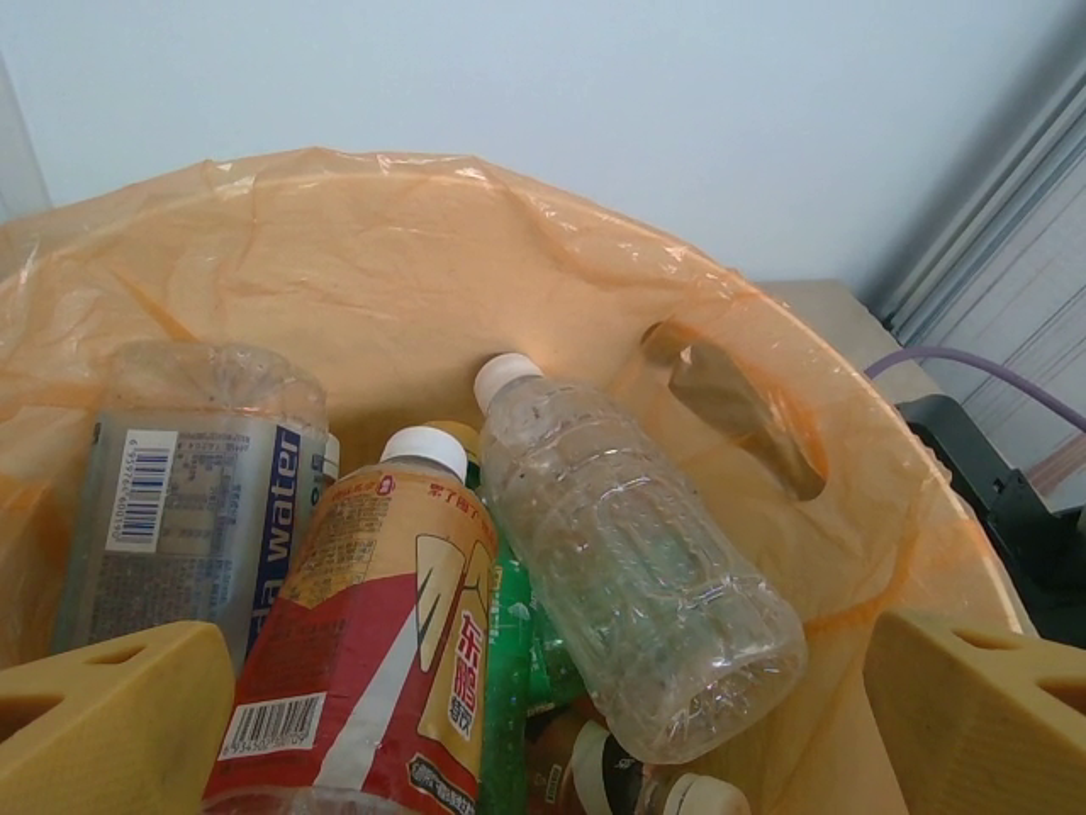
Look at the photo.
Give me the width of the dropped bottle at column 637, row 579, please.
5.8 centimetres or so.
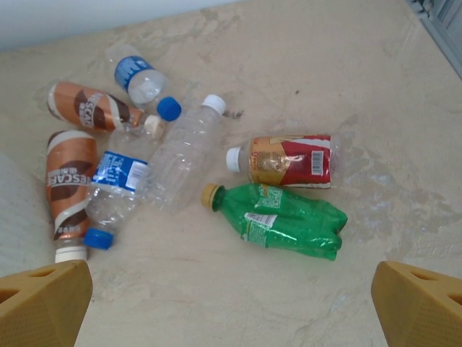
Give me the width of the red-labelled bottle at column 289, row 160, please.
5.5 centimetres or so.
